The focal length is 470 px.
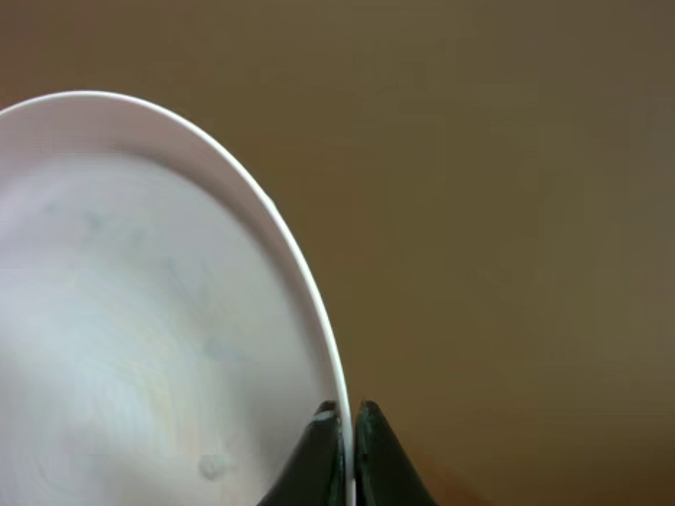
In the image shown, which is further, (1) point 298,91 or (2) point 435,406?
(2) point 435,406

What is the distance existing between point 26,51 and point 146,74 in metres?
0.15

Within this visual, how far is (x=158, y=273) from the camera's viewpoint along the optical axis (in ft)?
0.41

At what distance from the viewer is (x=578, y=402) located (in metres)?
0.65

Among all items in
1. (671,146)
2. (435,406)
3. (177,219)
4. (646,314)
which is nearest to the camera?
(177,219)

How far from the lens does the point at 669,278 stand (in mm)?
555

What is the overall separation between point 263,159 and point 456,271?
0.28 m

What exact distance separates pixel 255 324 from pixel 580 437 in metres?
0.72

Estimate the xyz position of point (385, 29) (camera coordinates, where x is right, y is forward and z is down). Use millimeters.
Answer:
(50, 490, -236)

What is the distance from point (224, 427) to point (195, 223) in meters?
0.05

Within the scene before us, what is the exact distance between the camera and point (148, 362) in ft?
0.41

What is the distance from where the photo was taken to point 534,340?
0.62 metres

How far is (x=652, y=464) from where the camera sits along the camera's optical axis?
2.209ft

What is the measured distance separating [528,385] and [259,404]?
0.62 meters

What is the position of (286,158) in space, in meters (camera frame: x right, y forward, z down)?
(-0.061, 0.564, -0.114)

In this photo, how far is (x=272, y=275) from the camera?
0.11 metres

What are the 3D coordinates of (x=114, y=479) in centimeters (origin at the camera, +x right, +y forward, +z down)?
(-5.9, 12.6, 6.0)

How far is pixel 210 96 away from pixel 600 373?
2.021 ft

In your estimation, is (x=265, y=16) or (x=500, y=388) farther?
(x=500, y=388)

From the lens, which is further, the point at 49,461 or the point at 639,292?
the point at 639,292

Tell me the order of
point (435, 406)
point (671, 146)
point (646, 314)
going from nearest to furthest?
1. point (671, 146)
2. point (646, 314)
3. point (435, 406)

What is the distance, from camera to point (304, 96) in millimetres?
532

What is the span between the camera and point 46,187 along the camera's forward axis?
5.38 inches
